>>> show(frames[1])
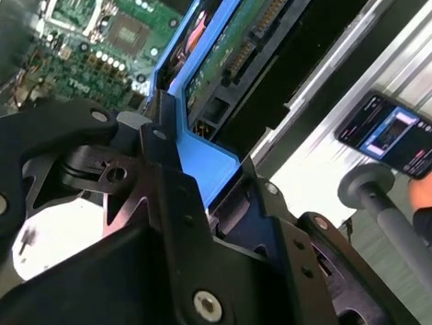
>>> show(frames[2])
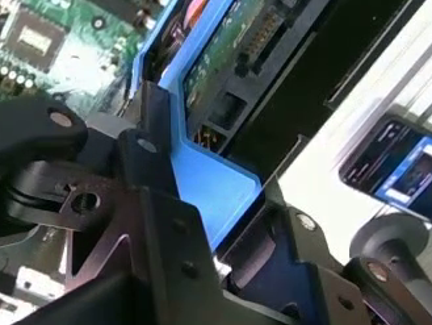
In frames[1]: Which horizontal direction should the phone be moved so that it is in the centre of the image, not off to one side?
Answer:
left
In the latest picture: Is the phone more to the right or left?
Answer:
right
